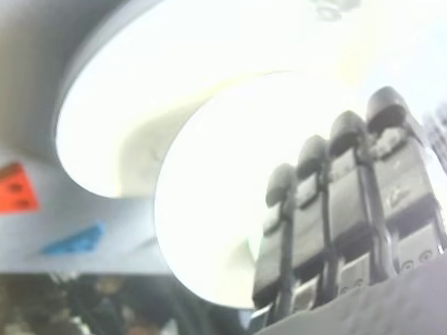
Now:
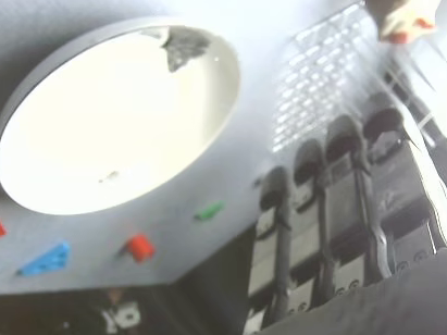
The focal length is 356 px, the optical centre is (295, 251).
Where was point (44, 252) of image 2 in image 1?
[74, 233]
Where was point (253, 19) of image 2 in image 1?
out of view
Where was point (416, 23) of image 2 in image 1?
out of view
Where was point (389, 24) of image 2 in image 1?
out of view
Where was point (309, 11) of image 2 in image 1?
out of view
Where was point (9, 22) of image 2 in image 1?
out of view
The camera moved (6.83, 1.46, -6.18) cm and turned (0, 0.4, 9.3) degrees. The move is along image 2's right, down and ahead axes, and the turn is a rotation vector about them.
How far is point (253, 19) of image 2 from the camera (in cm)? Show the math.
Match in image 1: out of view, so can't triangulate
Depth ~ 28.1 cm
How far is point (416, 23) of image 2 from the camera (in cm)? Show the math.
Match in image 1: out of view, so can't triangulate
Depth ~ 30.4 cm
